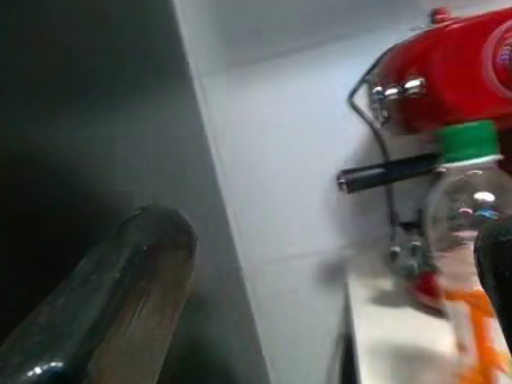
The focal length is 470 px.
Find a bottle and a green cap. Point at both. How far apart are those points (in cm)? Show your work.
Bottle: at (475, 193), depth ≈ 25.3 cm
Green cap: at (465, 141), depth ≈ 25.4 cm
Gap in the image plane ≈ 2.9 cm
Depth gap = 25.4 - 25.3 = 0.1 cm
Distance = √(gap in the image plane² + depth gap²) = √(2.9² + 0.1²) = 2.9 cm
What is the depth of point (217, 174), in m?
0.659
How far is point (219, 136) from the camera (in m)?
0.659
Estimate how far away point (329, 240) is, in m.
0.661
